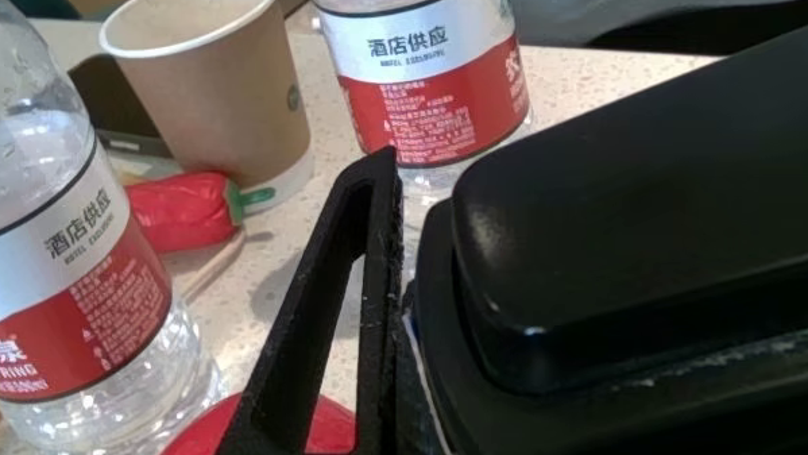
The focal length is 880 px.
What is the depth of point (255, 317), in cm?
34.9
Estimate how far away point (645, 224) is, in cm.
7.2
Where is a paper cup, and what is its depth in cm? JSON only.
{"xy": [225, 134], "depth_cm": 37.6}
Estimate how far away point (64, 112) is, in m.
0.229
